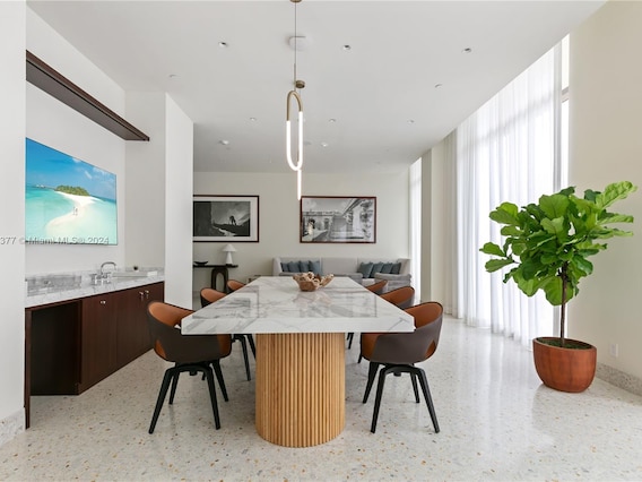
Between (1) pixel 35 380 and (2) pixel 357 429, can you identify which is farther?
(1) pixel 35 380

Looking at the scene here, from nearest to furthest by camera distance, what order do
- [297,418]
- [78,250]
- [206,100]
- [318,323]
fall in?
[318,323] → [297,418] → [78,250] → [206,100]

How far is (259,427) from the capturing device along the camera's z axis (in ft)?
7.14

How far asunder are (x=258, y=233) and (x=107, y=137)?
501 cm

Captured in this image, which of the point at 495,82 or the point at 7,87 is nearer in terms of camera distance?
the point at 7,87

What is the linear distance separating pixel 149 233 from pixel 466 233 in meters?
4.51

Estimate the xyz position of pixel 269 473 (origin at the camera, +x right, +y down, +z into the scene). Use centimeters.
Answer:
(-26, 117, 182)

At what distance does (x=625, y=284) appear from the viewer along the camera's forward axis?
2894 mm

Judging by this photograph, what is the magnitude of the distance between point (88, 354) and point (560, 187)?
4.64 meters

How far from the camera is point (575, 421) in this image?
7.84 feet

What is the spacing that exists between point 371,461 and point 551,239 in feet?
6.83

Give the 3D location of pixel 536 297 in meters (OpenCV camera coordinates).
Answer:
(2.31, 0.60, 3.84)

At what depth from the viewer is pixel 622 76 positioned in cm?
293

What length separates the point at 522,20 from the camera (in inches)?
112

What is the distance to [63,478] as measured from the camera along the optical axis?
1.81m

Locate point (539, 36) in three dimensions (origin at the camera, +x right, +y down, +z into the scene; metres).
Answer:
(1.86, -1.74, 3.05)

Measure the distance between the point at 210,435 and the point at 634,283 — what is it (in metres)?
3.31

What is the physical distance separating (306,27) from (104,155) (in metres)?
2.59

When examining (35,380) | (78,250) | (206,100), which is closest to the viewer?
(35,380)

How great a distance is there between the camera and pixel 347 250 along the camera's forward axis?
8906 mm

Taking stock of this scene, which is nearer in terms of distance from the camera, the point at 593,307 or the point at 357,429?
the point at 357,429

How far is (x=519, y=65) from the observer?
11.6 ft

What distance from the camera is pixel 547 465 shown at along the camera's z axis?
189cm
